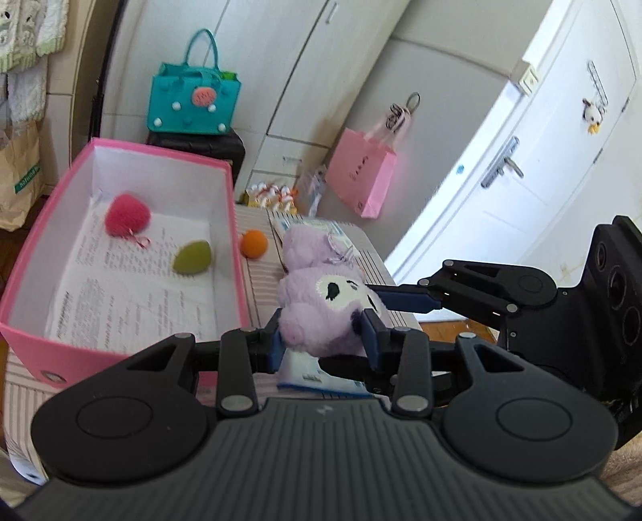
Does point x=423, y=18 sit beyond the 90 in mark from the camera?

No.

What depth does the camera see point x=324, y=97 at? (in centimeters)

120.0 cm.

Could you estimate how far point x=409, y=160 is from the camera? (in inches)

39.7 in.

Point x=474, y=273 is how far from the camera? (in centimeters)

18.9 cm.

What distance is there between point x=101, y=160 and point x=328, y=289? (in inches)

14.4 in.

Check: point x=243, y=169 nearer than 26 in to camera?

No.

